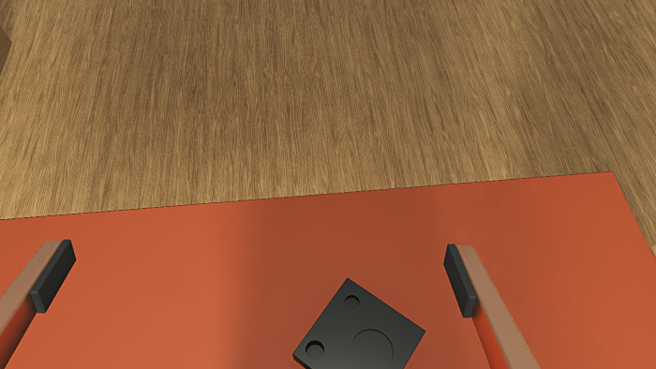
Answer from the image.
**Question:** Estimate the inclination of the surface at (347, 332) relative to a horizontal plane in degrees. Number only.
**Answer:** 0

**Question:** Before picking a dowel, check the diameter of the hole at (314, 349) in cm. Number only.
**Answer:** 1.5

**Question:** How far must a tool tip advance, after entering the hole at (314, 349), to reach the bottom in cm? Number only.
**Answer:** 1.7

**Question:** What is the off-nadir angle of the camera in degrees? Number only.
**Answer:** 30

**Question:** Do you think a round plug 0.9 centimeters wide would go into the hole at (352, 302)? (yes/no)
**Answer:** Yes.

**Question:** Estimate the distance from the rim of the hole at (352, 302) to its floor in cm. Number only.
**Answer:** 0.7

